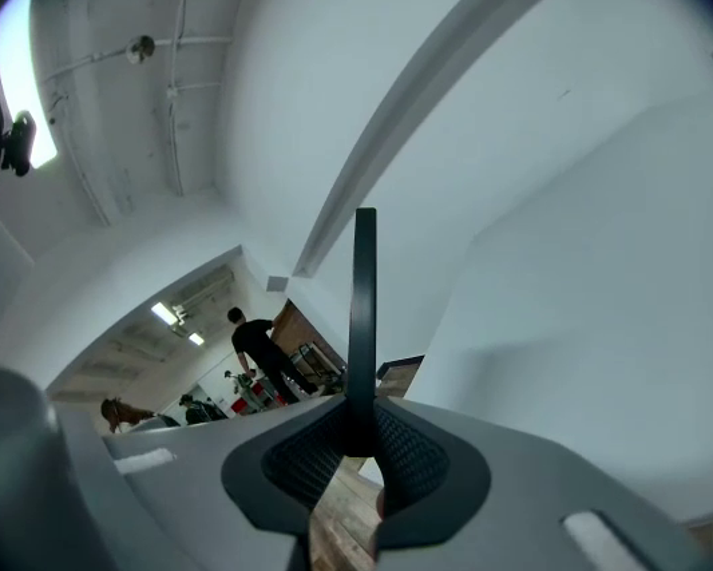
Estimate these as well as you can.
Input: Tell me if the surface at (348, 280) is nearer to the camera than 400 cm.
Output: Yes
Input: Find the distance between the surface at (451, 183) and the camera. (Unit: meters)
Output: Approx. 0.839 m
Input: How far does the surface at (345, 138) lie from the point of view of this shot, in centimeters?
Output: Approx. 88.0 cm
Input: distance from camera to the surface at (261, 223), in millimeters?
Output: Approx. 1845 mm
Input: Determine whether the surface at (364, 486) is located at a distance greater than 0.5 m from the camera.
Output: Yes
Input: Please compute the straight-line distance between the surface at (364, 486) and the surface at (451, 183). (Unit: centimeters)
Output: Approx. 174.2 cm
